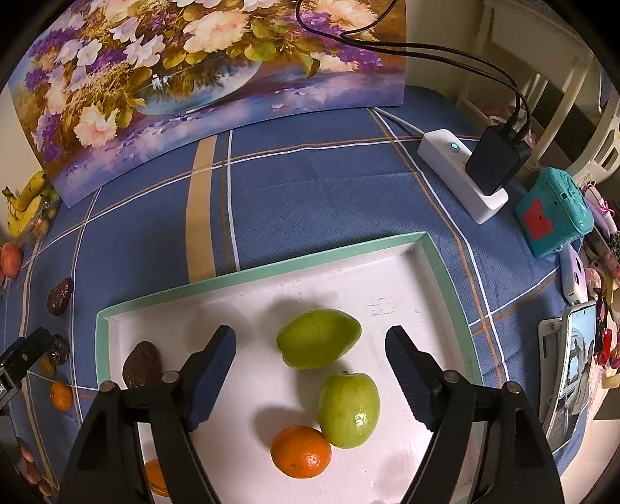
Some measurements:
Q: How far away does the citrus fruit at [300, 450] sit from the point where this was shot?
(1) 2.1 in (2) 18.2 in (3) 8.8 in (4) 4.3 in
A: 4
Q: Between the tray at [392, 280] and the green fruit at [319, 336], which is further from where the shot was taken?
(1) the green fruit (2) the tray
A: 2
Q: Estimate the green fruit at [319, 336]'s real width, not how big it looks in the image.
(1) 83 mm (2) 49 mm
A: 2
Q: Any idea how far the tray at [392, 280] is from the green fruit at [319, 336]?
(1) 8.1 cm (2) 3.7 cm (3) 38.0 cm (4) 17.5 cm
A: 1
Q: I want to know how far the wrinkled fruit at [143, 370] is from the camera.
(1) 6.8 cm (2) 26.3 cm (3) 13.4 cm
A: 3
